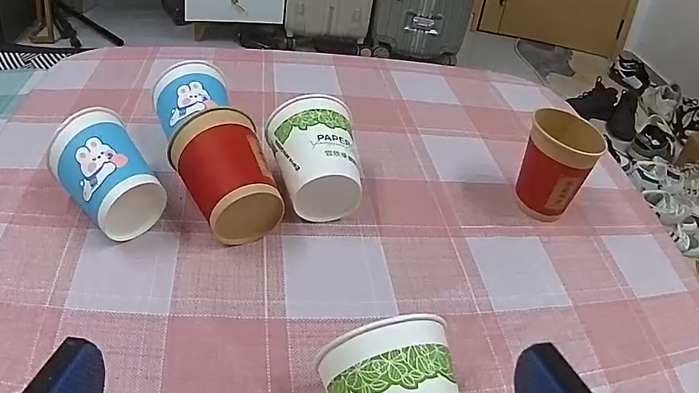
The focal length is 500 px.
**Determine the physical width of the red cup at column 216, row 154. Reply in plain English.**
The red cup at column 216, row 154: about 6.1 cm.

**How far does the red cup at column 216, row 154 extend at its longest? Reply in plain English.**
10.5 cm end to end.

